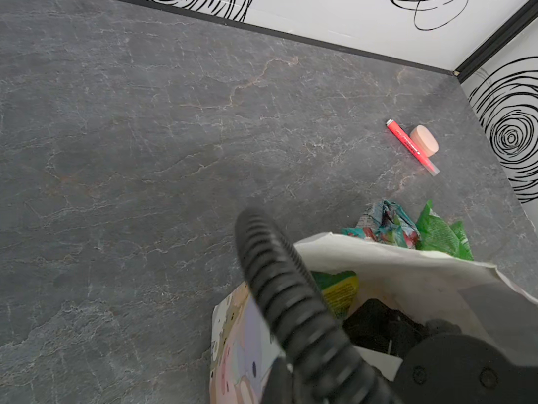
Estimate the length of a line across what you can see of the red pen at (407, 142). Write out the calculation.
Actual size: about 13.5 cm
Endpoints: (388, 121), (437, 174)
Size in the image = sqrt((437 - 388)^2 + (174 - 121)^2) = 72 px
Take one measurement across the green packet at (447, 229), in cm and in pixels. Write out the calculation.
Actual size: about 7.7 cm
Endpoints: (416, 223), (466, 234)
Size in the image = sqrt((466 - 416)^2 + (234 - 223)^2) = 51 px
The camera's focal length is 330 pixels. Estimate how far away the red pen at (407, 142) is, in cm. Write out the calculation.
Distance from the camera = focal length * actual size / size in the image = 330 * 13.5 / 72 = 61.9 cm
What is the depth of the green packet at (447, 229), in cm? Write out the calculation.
Distance from the camera = focal length * actual size / size in the image = 330 * 7.7 / 51 = 49.8 cm
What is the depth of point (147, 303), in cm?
34.4
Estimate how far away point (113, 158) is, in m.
0.393
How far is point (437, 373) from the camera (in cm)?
13.0
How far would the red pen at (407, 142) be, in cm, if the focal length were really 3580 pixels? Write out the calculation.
Distance from the camera = focal length * actual size / size in the image = 3580 * 13.5 / 72 = 671.2 cm
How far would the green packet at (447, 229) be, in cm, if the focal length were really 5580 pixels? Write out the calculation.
Distance from the camera = focal length * actual size / size in the image = 5580 * 7.7 / 51 = 842.5 cm
